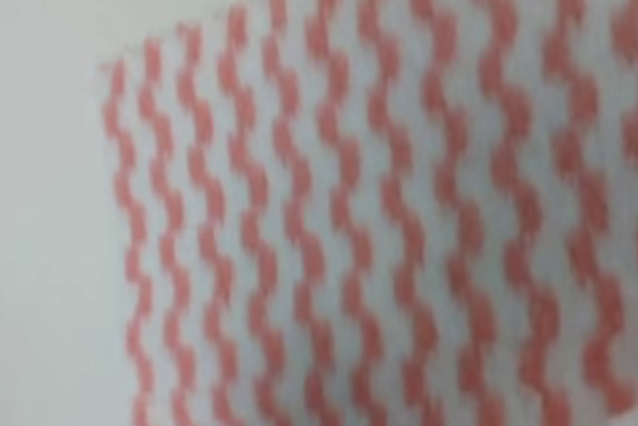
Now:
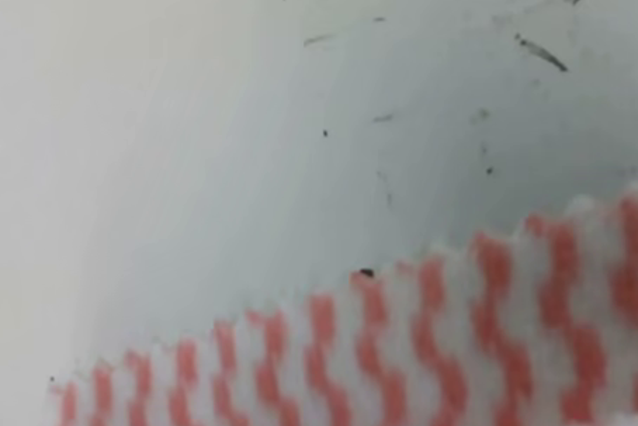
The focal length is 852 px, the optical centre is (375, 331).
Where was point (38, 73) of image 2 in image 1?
out of view
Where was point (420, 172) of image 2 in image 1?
out of view
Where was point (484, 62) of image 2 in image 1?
out of view
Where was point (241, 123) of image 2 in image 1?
out of view
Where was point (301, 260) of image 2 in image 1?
out of view
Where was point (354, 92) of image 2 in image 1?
out of view
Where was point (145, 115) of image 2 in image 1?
out of view
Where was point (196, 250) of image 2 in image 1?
out of view
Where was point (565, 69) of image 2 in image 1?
out of view
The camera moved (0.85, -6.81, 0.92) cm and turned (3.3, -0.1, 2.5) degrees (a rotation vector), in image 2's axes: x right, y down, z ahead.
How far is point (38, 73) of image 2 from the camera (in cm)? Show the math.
Match in image 1: out of view, so can't triangulate
Depth by eye ≈ 23.5 cm
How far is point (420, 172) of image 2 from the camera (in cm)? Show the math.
Match in image 1: out of view, so can't triangulate
Depth by eye ≈ 17.7 cm
